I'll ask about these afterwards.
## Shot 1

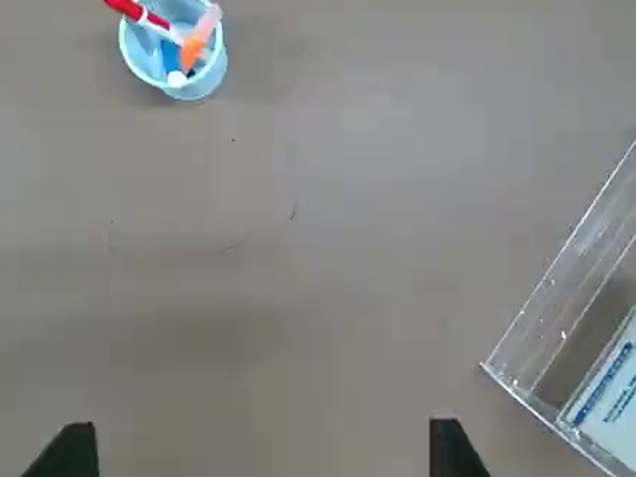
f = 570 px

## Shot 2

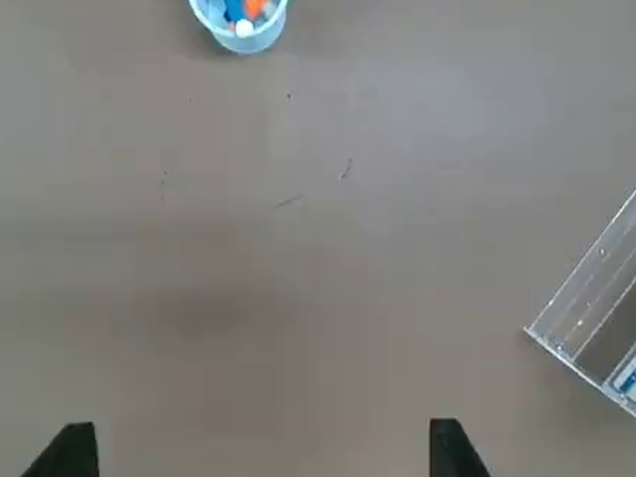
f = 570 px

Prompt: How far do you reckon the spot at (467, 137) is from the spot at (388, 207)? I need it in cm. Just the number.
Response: 11.1

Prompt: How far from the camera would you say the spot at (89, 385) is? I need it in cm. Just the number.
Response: 62.9

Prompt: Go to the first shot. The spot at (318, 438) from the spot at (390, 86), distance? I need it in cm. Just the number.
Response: 38.8

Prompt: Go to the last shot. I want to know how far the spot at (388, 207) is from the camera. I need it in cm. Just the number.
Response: 60.7

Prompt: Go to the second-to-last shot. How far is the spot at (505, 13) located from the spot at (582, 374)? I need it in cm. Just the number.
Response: 39.7

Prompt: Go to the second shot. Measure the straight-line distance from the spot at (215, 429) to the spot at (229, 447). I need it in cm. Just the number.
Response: 2.6

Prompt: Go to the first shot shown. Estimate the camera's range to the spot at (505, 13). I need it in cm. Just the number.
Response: 59.0

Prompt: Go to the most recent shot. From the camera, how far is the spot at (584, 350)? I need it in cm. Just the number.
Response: 63.3

